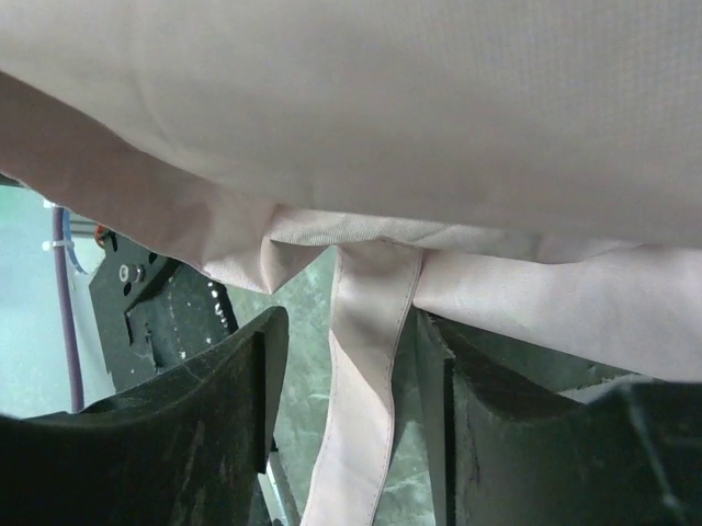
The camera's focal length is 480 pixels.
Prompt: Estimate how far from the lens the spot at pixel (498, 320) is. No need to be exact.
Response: Estimated at 5 inches.

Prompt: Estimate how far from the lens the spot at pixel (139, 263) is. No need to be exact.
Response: Estimated at 11 inches.

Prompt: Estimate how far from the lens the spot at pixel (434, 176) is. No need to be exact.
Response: Estimated at 3 inches.

